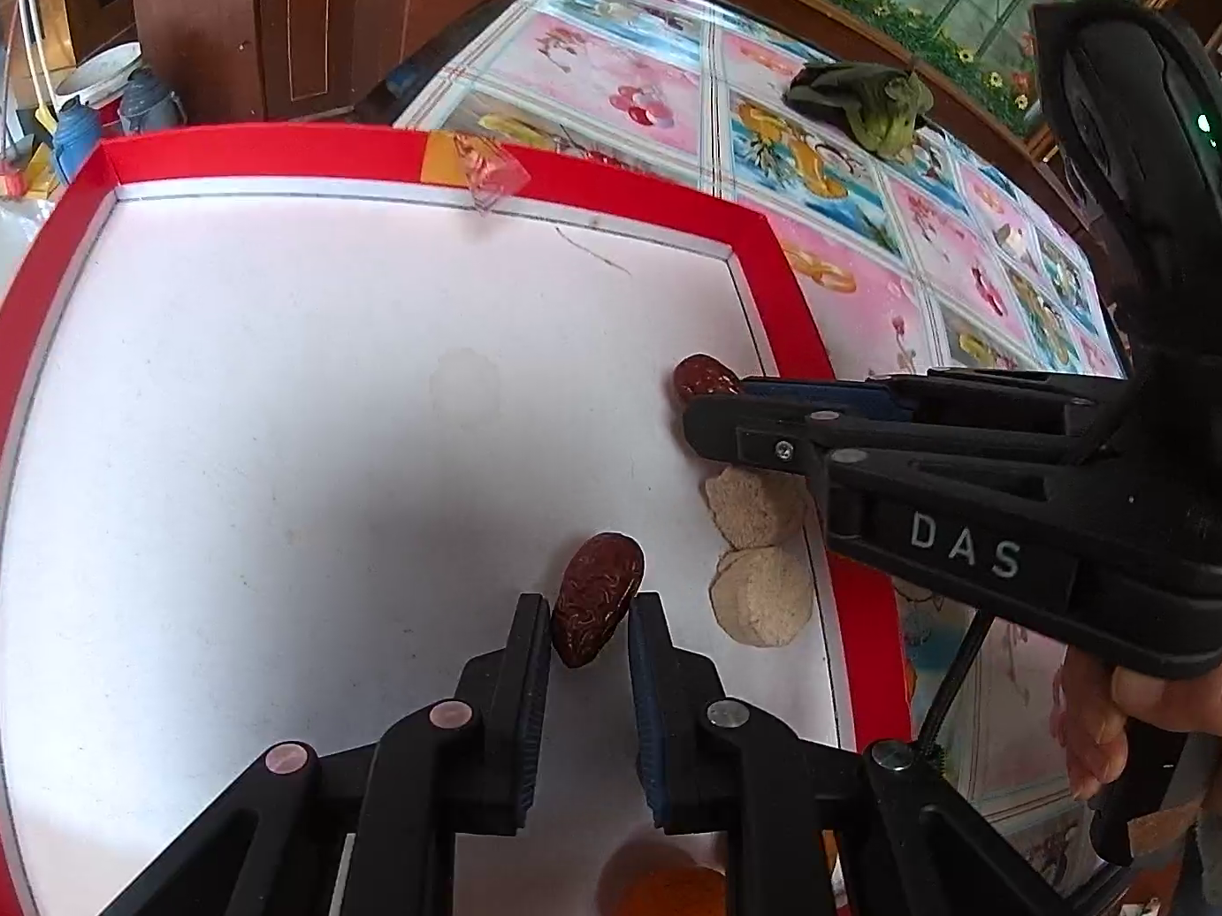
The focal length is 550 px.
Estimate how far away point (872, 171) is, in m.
0.331
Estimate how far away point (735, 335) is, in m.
0.195
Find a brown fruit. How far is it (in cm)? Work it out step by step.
Position in the image: (601, 581)
Edges: (563, 661), (621, 535)
Size in the image = √((621 - 563)² + (661 - 535)²) = 139 px
True size ≈ 3.2 cm
Distance from the camera = focal length · true size / size in the image = 550 · 3.2 / 139 = 12.7 cm
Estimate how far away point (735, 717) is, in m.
0.076
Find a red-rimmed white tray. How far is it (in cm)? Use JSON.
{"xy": [286, 417], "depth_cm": 12.8}
